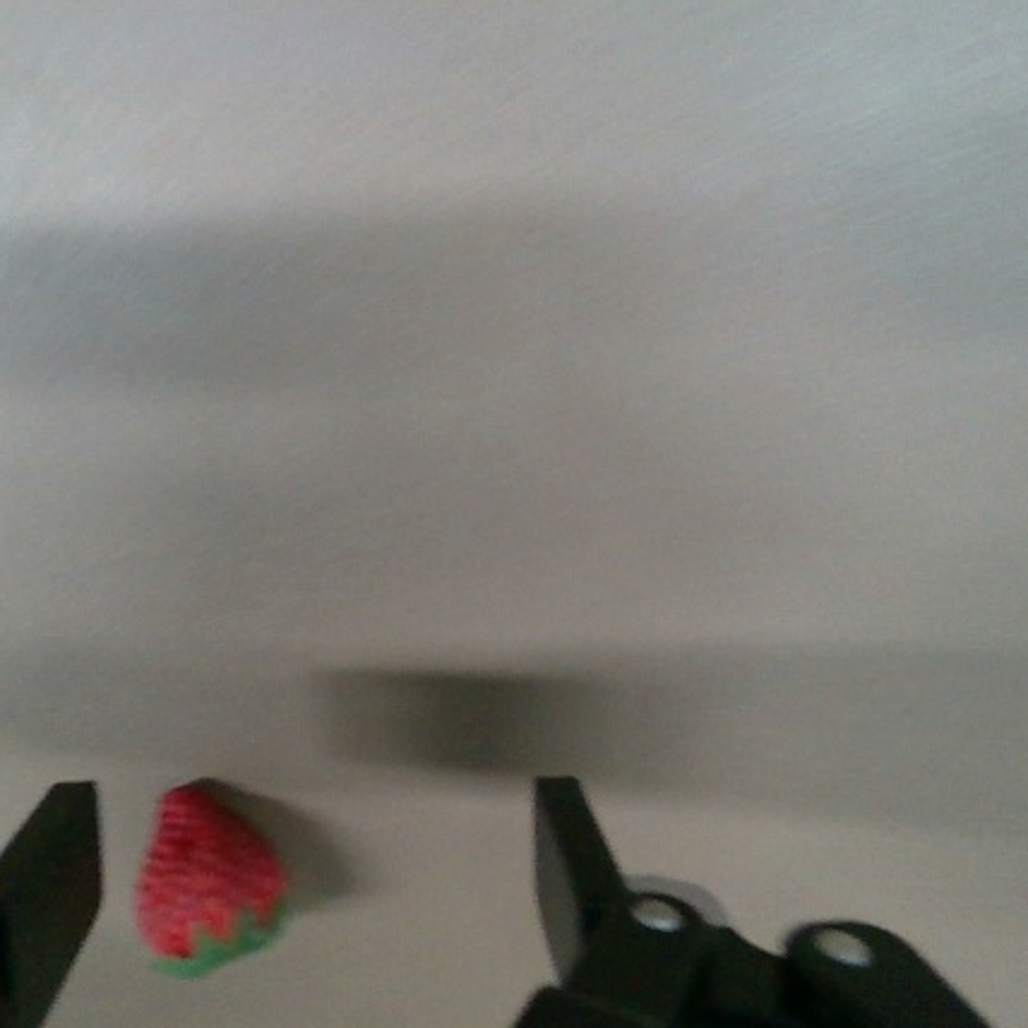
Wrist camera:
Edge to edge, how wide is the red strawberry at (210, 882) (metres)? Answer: Roughly 0.030 m.
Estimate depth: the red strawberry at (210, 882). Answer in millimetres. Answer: Roughly 191 mm.
